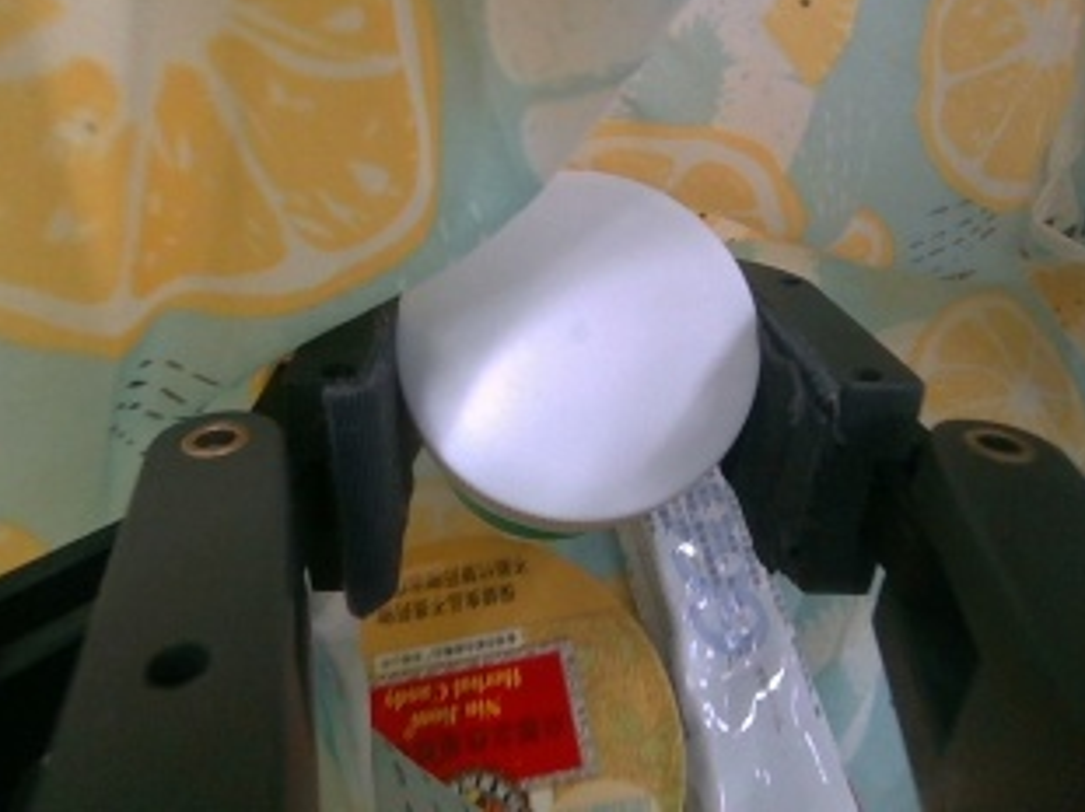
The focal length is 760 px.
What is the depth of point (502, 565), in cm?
13.5
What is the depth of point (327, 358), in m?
0.09
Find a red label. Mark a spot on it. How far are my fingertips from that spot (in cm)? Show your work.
Where the fingertips would meet: pixel (548, 359), depth ≈ 10.8 cm
Red label: pixel (481, 715), depth ≈ 12.5 cm
Ahead = object depth − fingertip depth = 12.5 − 10.8 = 1.7 cm
Right of the fingertips ≈ -1.0 cm
Down from the fingertips ≈ 5.8 cm
Total distance = √(ahead² + right² + down²) = √(1.7² + (-1.0)² + 5.8²) = 6.1 cm
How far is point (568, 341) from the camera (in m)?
0.09
